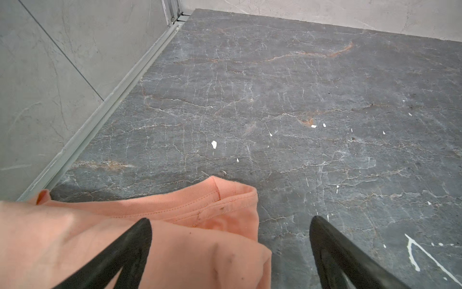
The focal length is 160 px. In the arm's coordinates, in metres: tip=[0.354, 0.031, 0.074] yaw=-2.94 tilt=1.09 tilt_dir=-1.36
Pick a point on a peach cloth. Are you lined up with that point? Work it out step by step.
Peach cloth: pixel (53, 236)
Spot straight below the gripper: (229, 237)
Offset right in the image ≈ -0.123 m
Offset up in the image ≈ 0.001 m
Image right, in the arm's axes = (cos(yaw), sin(yaw)) = (cos(-2.94), sin(-2.94)) = (-0.980, -0.200)
Image up, in the arm's axes = (-sin(yaw), cos(yaw)) = (0.200, -0.980)
Move = offset right × image right + offset up × image up = -0.123 × (-0.980, -0.200) + 0.001 × (0.200, -0.980) = (0.121, 0.024) m
New position = tip + move = (0.354, 0.031) + (0.121, 0.024) = (0.475, 0.055) m
Distance to move = √(0.121² + 0.024²) = 0.123 m
Lined up (within 0.02 m)? 0.123 ≥ 0.02, so no
